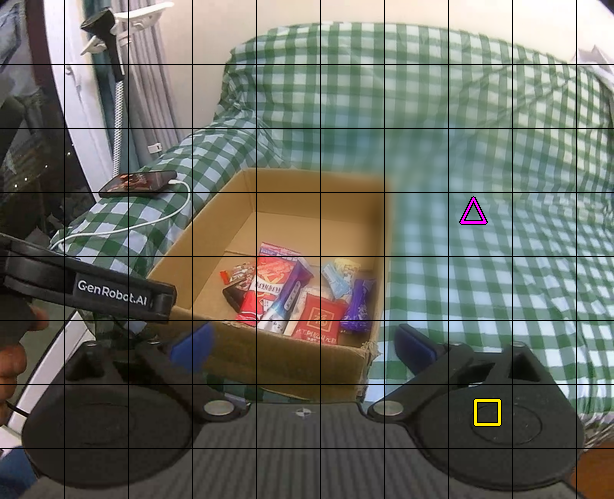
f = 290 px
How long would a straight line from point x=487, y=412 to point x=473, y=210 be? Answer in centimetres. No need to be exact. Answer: 65 centimetres
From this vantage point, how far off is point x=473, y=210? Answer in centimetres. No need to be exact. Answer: 57 centimetres
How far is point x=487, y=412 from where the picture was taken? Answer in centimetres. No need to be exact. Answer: 5 centimetres
